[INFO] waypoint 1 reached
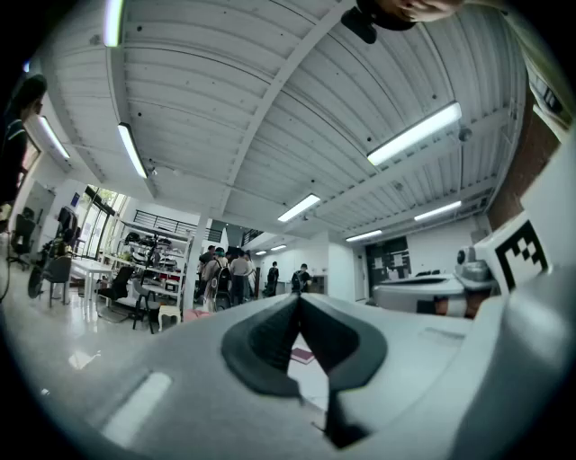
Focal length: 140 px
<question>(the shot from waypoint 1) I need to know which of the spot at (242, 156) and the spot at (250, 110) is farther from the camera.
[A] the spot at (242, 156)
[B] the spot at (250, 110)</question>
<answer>[A]</answer>
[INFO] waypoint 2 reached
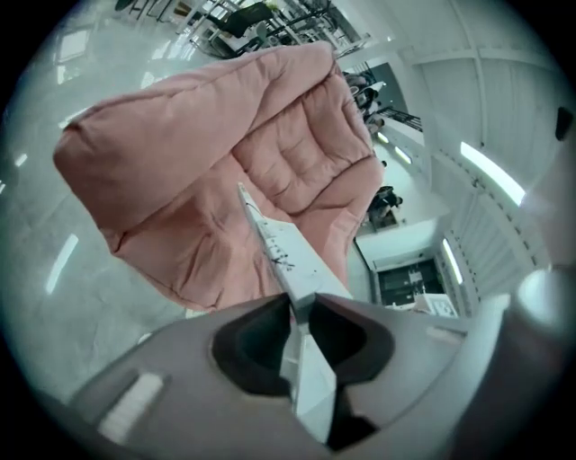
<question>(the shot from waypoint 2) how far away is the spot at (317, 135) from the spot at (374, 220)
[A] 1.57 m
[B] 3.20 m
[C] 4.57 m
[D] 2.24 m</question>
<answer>[B]</answer>
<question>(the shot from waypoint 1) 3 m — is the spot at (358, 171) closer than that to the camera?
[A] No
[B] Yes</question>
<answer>[B]</answer>
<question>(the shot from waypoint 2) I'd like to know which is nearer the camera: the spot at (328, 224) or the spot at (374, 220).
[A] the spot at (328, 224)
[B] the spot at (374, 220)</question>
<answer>[A]</answer>
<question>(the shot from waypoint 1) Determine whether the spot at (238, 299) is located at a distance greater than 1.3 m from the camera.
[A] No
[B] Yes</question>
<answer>[B]</answer>
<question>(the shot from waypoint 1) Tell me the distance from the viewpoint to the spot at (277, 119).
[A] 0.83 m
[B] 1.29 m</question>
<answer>[B]</answer>
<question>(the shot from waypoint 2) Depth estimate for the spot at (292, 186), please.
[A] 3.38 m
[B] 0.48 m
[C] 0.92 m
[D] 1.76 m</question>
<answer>[B]</answer>
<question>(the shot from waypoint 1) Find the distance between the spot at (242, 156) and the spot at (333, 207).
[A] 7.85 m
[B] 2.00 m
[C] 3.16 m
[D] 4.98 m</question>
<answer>[B]</answer>
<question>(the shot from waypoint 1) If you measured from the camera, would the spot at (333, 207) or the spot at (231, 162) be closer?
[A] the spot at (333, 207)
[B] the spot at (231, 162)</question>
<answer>[B]</answer>
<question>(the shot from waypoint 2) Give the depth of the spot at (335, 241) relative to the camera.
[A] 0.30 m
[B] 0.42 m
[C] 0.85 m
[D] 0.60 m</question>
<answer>[B]</answer>
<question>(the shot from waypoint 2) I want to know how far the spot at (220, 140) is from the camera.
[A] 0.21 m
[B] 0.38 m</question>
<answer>[A]</answer>
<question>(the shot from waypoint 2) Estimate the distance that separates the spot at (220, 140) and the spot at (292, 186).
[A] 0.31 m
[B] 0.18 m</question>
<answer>[A]</answer>
